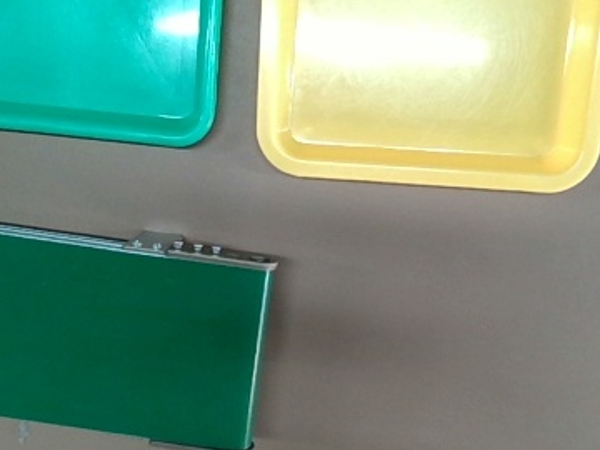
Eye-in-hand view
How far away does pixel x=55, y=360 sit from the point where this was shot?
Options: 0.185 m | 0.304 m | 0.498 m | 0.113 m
0.498 m
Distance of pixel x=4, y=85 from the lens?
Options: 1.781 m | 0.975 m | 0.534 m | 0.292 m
0.534 m
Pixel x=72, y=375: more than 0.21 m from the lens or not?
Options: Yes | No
Yes
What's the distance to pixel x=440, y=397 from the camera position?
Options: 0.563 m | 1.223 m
0.563 m
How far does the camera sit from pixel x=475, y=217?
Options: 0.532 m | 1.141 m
0.532 m
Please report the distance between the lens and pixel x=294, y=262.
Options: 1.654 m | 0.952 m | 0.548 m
0.548 m
